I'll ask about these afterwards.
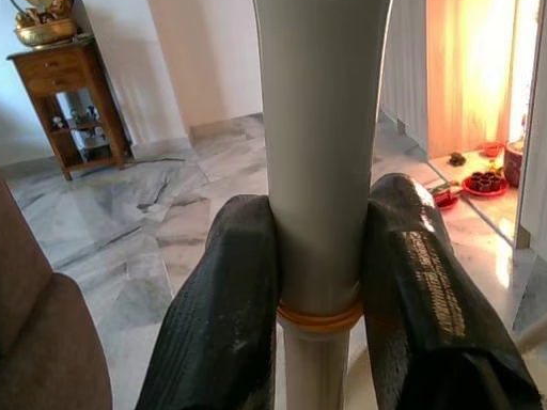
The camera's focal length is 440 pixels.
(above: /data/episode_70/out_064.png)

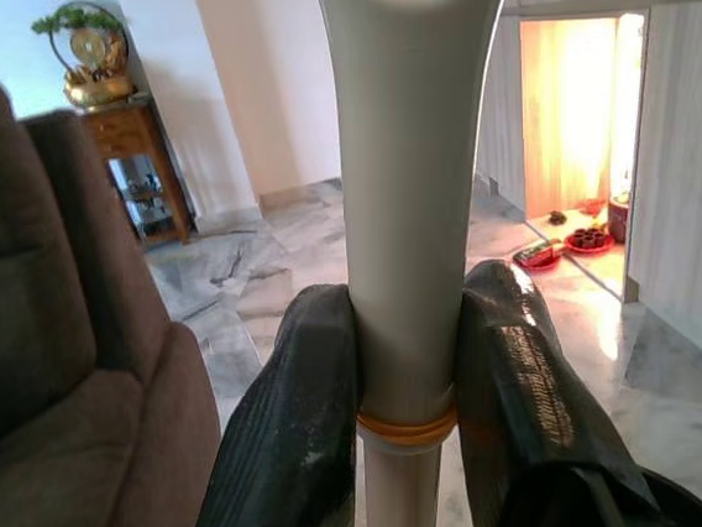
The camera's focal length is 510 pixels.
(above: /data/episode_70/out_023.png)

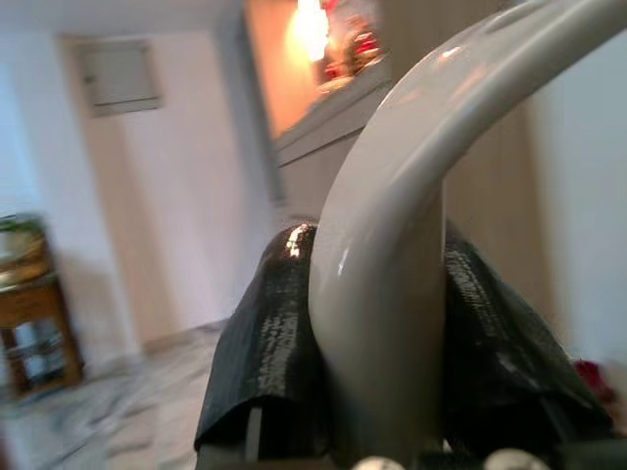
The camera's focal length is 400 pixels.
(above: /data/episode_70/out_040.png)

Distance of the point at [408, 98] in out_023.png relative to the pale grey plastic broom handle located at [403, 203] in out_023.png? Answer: 15 millimeters
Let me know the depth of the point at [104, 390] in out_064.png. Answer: 908 millimeters
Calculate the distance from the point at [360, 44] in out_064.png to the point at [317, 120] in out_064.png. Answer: 14 millimeters
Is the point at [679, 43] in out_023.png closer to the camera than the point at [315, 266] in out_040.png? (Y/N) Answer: N
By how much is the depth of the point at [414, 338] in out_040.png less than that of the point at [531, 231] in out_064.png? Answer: 1102 millimeters
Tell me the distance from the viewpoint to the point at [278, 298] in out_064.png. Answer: 83 millimeters
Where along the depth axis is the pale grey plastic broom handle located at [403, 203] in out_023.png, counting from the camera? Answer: 74 millimeters
